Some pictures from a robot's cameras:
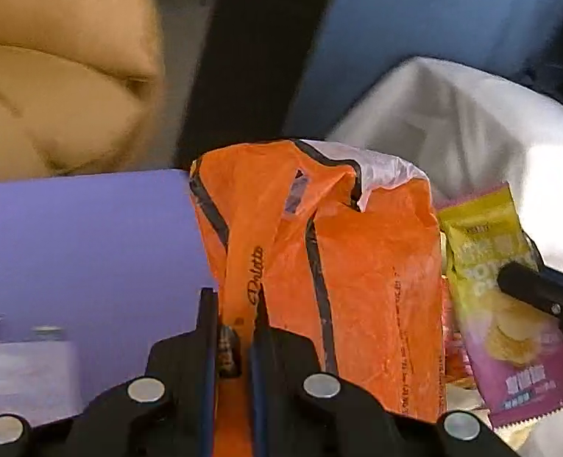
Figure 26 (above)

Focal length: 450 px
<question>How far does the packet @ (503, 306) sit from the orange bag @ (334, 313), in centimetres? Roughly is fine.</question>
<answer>14</answer>
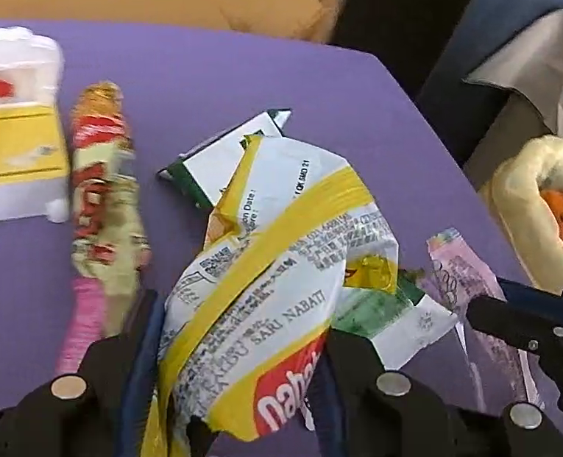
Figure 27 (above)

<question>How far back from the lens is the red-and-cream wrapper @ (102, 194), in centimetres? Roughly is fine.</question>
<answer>19</answer>
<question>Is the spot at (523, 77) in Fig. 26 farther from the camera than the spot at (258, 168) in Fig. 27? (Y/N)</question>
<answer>Y</answer>
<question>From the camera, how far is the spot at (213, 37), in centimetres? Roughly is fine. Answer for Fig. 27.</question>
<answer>38</answer>
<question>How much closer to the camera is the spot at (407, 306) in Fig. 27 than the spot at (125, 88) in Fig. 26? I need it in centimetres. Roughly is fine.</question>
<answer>39</answer>
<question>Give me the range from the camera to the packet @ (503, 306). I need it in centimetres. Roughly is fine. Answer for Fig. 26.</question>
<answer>22</answer>
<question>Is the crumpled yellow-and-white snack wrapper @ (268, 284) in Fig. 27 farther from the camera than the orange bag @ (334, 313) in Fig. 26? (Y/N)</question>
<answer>N</answer>
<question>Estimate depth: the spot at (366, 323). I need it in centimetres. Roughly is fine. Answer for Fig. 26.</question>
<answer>13</answer>
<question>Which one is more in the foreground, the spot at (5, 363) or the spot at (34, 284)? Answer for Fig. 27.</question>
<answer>spot at (5, 363)</answer>
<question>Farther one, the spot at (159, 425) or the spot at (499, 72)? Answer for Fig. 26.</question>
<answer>spot at (499, 72)</answer>
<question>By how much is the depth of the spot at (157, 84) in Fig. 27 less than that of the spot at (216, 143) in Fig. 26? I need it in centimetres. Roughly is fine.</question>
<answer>61</answer>
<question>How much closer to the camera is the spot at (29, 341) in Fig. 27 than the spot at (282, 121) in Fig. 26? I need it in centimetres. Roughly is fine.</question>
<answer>49</answer>
